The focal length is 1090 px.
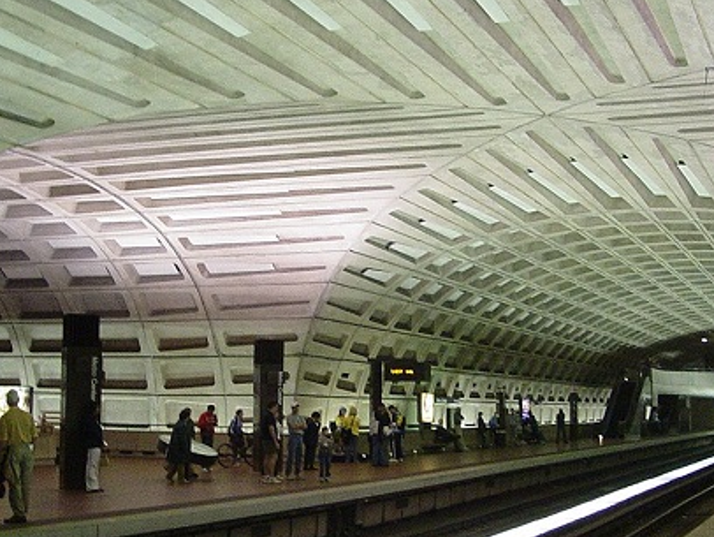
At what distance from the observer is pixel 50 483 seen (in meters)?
18.0

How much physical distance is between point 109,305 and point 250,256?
19.0 feet

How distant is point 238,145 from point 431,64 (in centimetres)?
562

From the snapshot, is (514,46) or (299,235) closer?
(514,46)

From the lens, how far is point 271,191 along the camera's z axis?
23642 mm

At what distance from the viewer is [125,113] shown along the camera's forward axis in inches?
657

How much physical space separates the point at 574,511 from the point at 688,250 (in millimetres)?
17451

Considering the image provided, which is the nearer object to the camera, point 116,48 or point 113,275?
point 116,48

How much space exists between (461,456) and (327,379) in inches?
188

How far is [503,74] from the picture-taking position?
16604 mm

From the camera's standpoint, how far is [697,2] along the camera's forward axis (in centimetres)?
1317

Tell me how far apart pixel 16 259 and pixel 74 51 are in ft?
51.3

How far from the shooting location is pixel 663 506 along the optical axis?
23.3 metres

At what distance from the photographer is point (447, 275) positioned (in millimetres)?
33334

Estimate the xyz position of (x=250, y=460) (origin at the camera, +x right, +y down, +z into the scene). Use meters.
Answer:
(-2.60, 4.69, 26.38)

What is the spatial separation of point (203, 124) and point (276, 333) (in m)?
13.0

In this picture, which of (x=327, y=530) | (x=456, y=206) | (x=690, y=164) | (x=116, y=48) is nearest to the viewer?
(x=116, y=48)

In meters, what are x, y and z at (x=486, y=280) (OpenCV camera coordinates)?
(4.30, 0.42, 36.20)

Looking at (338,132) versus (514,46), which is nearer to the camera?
(514,46)

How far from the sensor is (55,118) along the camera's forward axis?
54.0ft

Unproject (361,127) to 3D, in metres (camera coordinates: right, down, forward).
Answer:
(0.08, -2.48, 19.51)

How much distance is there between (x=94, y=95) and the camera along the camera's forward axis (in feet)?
52.2

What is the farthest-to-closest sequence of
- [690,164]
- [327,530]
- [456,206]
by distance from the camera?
[456,206], [690,164], [327,530]
